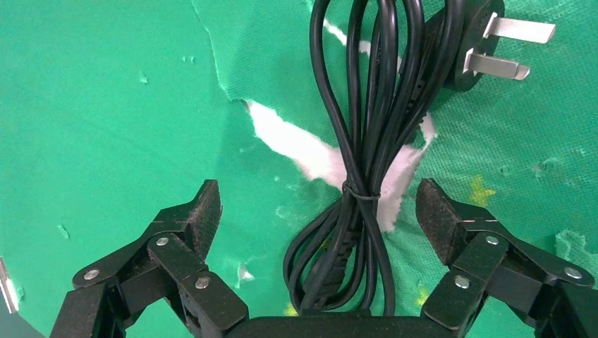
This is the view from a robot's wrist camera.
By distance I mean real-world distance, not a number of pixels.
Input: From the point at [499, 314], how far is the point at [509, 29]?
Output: The distance of the point at [499, 314] from the point at [509, 29] is about 0.133 m.
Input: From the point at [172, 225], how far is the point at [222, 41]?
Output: The distance of the point at [172, 225] from the point at [222, 41] is about 0.127 m.
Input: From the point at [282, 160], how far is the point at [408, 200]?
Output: The distance of the point at [282, 160] from the point at [408, 200] is about 0.079 m.
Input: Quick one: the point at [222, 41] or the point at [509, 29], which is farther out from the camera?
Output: Of the point at [509, 29] and the point at [222, 41], the more distant from the viewpoint is the point at [222, 41].
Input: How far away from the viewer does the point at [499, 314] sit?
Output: The distance between the lens and the point at [499, 314] is 0.153 m.
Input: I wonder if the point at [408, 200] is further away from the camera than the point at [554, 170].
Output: yes
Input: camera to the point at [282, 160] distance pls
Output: The camera depth at the point at [282, 160] is 0.193 m.
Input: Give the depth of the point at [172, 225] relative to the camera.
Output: The point at [172, 225] appears at a camera distance of 0.117 m.
